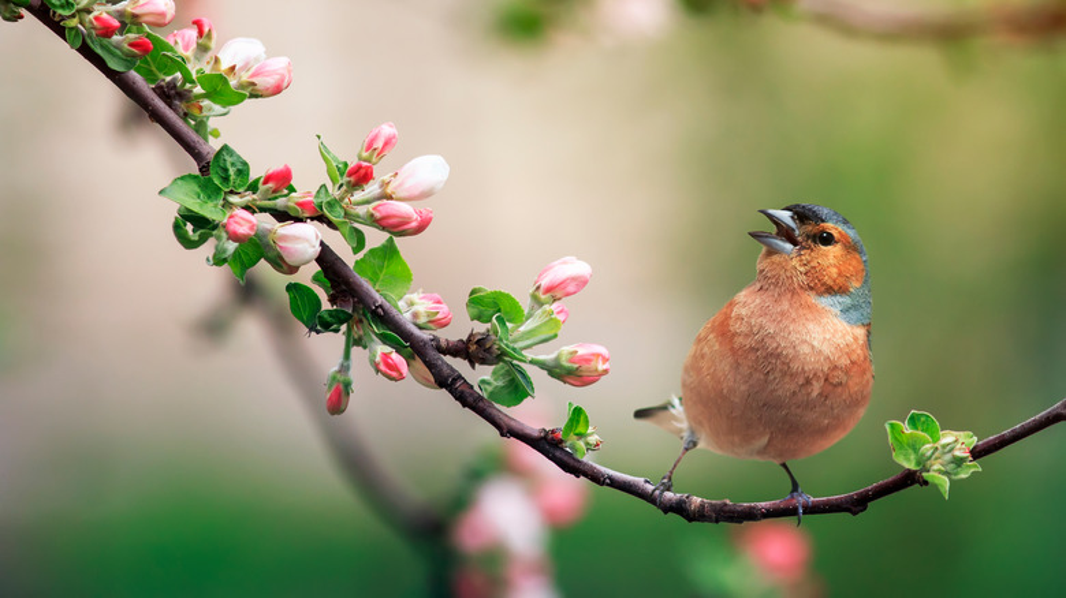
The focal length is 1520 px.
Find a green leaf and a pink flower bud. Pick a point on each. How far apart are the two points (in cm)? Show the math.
Green leaf: pixel (197, 195), depth ≈ 45.6 cm
Pink flower bud: pixel (417, 179), depth ≈ 47.7 cm
Offset across the image ≈ 6.5 cm
Depth offset = 47.7 - 45.6 = 2.1 cm
Straight-line distance = sqrt(offset across the image^2 + depth offset^2) = sqrt(6.5^2 + 2.1^2) = 6.8 cm
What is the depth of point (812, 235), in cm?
60.1
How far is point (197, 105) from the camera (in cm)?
47.8
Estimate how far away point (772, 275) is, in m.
0.594
